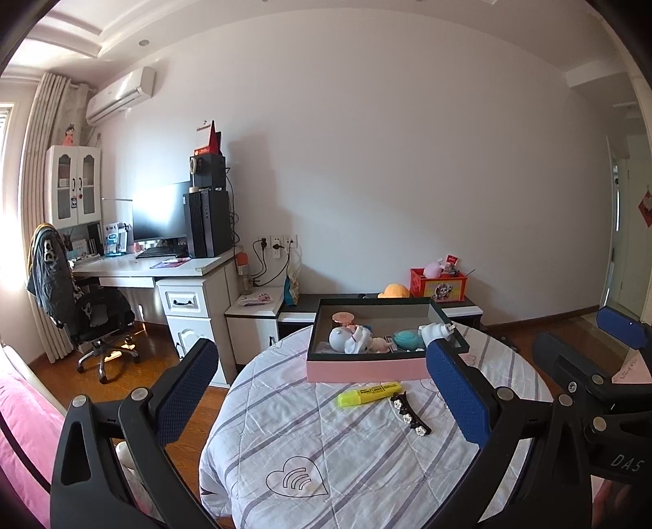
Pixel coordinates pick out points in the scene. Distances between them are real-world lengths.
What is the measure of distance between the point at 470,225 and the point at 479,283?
435mm

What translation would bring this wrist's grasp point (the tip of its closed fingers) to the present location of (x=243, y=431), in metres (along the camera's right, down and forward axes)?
(-0.105, 0.191, 0.151)

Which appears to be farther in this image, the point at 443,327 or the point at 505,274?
the point at 505,274

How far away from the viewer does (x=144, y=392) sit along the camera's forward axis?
2.43 inches

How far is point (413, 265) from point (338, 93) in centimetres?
125.5

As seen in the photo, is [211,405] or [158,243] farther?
[158,243]

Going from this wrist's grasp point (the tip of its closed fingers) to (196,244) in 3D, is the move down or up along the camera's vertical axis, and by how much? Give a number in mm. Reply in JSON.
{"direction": "up", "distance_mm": 164}

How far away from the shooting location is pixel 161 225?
56.67 inches

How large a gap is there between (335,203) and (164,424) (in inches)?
60.58

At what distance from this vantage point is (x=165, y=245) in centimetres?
154.1

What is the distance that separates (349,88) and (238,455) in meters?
1.82

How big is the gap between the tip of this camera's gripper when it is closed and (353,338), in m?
0.28

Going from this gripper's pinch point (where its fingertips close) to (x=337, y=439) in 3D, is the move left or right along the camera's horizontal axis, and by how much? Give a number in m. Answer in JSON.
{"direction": "right", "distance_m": 0.023}

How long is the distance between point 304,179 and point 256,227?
0.43 m

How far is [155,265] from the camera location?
1.20 m

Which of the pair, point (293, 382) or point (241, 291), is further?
point (241, 291)

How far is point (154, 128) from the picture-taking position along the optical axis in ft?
4.71

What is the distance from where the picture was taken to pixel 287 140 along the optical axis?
56.78 inches

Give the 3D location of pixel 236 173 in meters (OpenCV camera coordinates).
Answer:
(-0.548, -0.618, 1.503)

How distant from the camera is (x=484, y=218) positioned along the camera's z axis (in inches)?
58.25

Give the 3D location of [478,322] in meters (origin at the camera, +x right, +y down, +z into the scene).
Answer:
(0.951, 0.330, 1.267)

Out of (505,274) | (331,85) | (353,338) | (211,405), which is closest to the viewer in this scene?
(353,338)

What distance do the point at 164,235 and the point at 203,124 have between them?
2.540 ft

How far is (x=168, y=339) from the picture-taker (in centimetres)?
175.8

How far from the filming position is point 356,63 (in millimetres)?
1284

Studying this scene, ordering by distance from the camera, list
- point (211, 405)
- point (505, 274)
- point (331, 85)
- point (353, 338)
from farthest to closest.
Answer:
point (505, 274) > point (331, 85) > point (211, 405) > point (353, 338)

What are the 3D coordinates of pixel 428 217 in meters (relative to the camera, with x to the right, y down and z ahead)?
(0.702, -0.324, 1.509)
